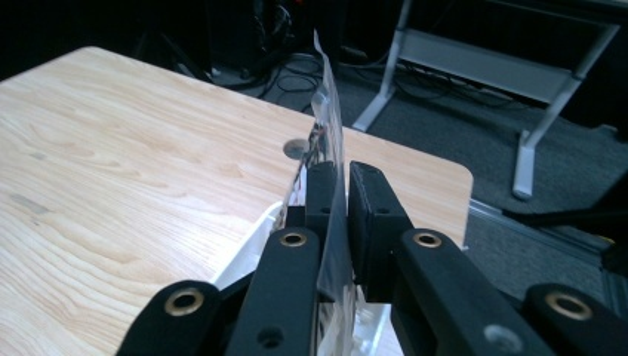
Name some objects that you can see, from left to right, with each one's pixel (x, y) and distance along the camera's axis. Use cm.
black cable: [264, 79]; 180.8 cm
black cable: [313, 83]; 181.2 cm
black cable: [379, 63]; 191.6 cm
grey metal table frame: [554, 86]; 133.2 cm

